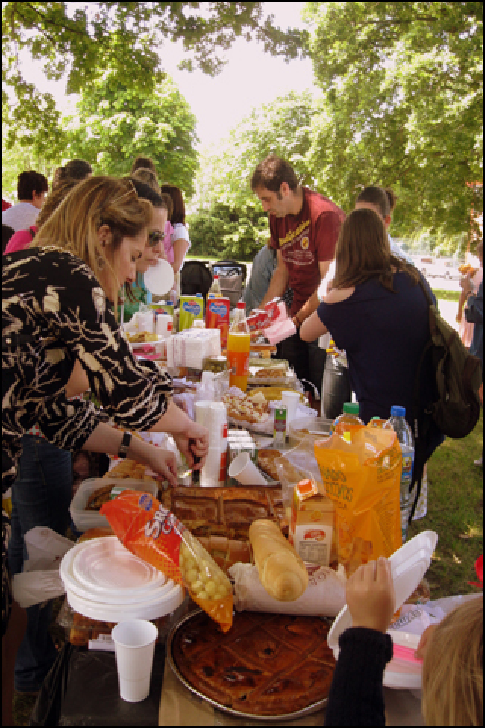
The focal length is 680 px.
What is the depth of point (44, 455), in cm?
179.3
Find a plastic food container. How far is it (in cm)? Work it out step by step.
Pixel: (403, 589)
Endpoints: (384, 683), (423, 531)
Apparent span = √((423 − 384)² + (683 − 531)²) = 157 px
True span ≈ 24.8 cm
Distance from the camera = focal length × true span / apparent span = 680 × 24.8 / 157 = 107.4 cm
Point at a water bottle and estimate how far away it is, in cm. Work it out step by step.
Pixel: (406, 463)
Endpoints: (400, 407), (405, 540)
Apparent span = √((405 − 400)² + (540 − 407)²) = 133 px
True span ≈ 32.9 cm
Distance from the camera = focal length × true span / apparent span = 680 × 32.9 / 133 = 168.2 cm
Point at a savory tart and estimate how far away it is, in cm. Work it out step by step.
Pixel: (256, 662)
Endpoints: (172, 654), (334, 669)
Apparent span = √((334 − 172)² + (669 − 654)²) = 163 px
True span ≈ 26.4 cm
Distance from the camera = focal length × true span / apparent span = 680 × 26.4 / 163 = 110.1 cm
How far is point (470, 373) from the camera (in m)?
2.029
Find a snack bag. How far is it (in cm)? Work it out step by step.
Pixel: (362, 493)
Endpoints: (358, 431), (366, 563)
Apparent span = √((366 − 358)² + (563 − 431)²) = 132 px
True span ≈ 24.6 cm
Distance from the camera = focal length × true span / apparent span = 680 × 24.6 / 132 = 126.7 cm
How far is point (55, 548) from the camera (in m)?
1.335
